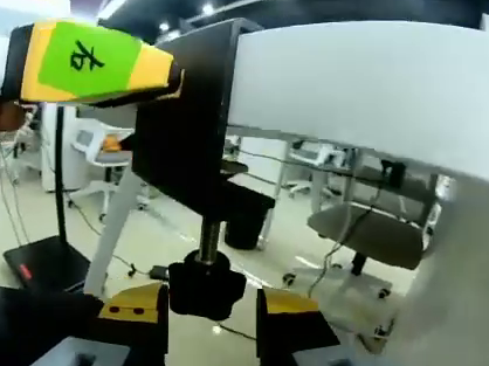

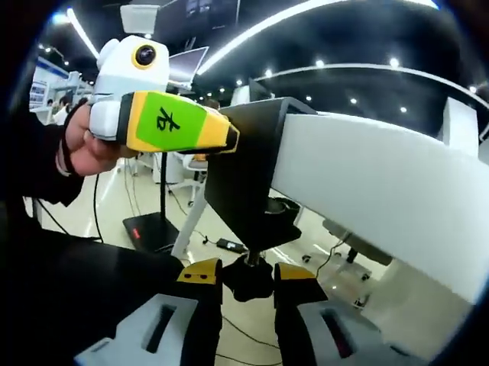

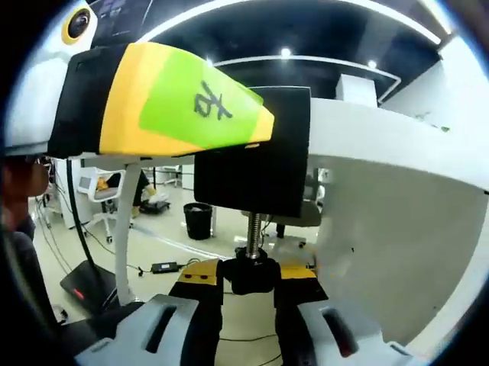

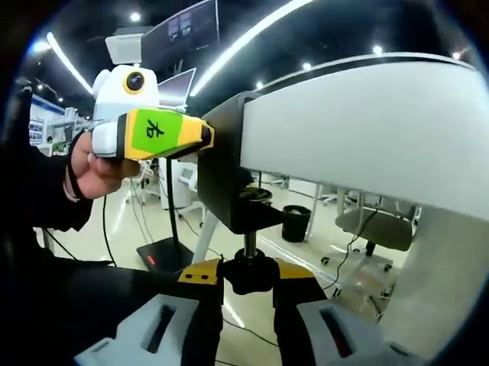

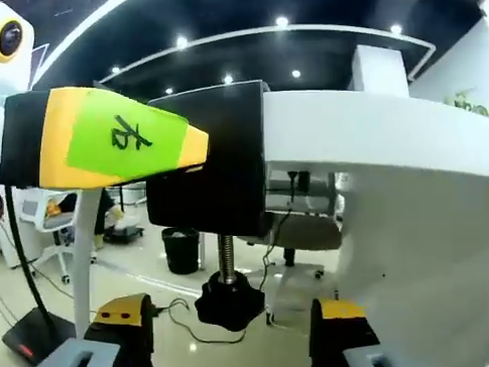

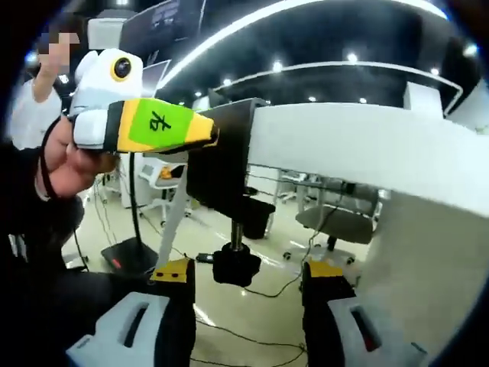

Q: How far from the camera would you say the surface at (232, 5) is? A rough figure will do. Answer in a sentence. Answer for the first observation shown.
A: Looking through the camera, the surface at (232, 5) is about 3.31 m away.
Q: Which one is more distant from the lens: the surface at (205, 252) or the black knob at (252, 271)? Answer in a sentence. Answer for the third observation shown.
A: Between the surface at (205, 252) and the black knob at (252, 271), the one lying at greater depth is the surface at (205, 252).
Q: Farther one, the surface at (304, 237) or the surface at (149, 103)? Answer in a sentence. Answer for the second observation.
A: Ranking the surface at (304, 237) and the surface at (149, 103) by depth, the farther comes out as the surface at (304, 237).
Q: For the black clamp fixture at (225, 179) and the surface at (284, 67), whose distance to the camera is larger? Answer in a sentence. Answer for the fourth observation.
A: As for the black clamp fixture at (225, 179) and the surface at (284, 67), the farther away is the surface at (284, 67).
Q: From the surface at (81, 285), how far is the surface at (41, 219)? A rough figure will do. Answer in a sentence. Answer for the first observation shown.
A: The distance from the surface at (81, 285) to the surface at (41, 219) is 0.90 m.
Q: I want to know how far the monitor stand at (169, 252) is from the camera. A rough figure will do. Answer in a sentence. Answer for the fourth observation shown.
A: The depth of the monitor stand at (169, 252) is 0.92 m.
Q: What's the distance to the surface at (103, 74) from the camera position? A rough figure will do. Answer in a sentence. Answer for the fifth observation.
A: By my estimate, the surface at (103, 74) is 3.31 m from the camera.
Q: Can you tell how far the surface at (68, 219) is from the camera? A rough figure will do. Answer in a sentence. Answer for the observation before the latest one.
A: The surface at (68, 219) sits 1.05 m from the camera.
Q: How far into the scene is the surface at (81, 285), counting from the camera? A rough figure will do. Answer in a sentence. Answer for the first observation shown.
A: The estimated depth of the surface at (81, 285) from the camera is 0.71 m.
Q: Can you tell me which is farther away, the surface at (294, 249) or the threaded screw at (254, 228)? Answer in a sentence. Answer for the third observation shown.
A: For the surface at (294, 249) versus the threaded screw at (254, 228), the deeper object is the surface at (294, 249).
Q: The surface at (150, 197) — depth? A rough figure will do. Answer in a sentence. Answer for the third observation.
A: In camera coordinates, the surface at (150, 197) has a depth of 1.79 m.
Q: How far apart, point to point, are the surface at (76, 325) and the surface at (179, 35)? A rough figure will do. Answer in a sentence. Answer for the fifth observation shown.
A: Measured point to point, the surface at (76, 325) and the surface at (179, 35) are 3.68 m apart.
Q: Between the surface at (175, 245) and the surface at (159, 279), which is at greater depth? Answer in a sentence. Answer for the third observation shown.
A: Between the surface at (175, 245) and the surface at (159, 279), the object deeper in the scene is the surface at (175, 245).
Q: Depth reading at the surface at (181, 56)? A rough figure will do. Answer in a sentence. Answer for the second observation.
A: The surface at (181, 56) sits 0.57 m from the camera.
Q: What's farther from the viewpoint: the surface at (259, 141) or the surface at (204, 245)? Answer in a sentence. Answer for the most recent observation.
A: In terms of distance to the camera, between the surface at (259, 141) and the surface at (204, 245) the larger belongs to the surface at (204, 245).
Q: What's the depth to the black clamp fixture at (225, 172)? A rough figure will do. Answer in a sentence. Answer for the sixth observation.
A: By my estimate, the black clamp fixture at (225, 172) is 0.07 m from the camera.
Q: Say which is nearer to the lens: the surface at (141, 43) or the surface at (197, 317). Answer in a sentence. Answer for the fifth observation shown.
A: Between the surface at (197, 317) and the surface at (141, 43), the nearer to the camera turns out to be the surface at (197, 317).
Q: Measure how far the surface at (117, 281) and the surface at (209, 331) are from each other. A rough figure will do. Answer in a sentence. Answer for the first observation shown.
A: The actual distance between the surface at (117, 281) and the surface at (209, 331) is close to 0.46 m.
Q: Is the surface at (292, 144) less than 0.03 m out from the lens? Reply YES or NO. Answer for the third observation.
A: NO
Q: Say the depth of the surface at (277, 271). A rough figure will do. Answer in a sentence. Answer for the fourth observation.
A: The surface at (277, 271) sits 0.09 m from the camera.
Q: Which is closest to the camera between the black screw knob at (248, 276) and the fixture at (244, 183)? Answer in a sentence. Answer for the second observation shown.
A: When the black screw knob at (248, 276) and the fixture at (244, 183) are compared by distance to the camera, the closer is the fixture.
